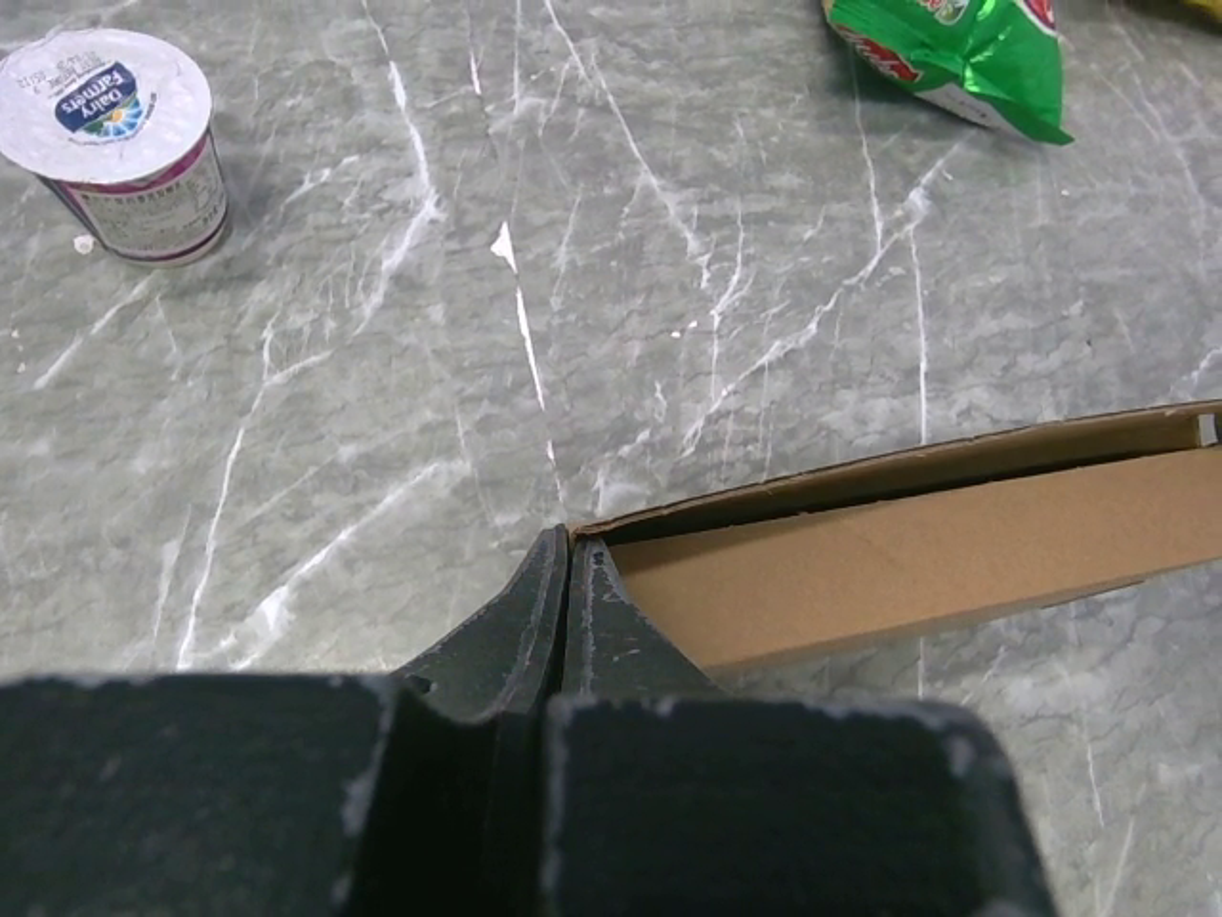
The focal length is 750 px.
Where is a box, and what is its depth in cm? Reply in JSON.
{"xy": [961, 533], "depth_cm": 18.2}
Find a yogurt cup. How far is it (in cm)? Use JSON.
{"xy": [104, 106], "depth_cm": 26.7}
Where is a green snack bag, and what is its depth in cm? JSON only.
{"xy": [982, 58], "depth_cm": 39.3}
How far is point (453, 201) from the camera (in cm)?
35.5
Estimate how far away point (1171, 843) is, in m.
0.299
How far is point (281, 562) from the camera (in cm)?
27.9
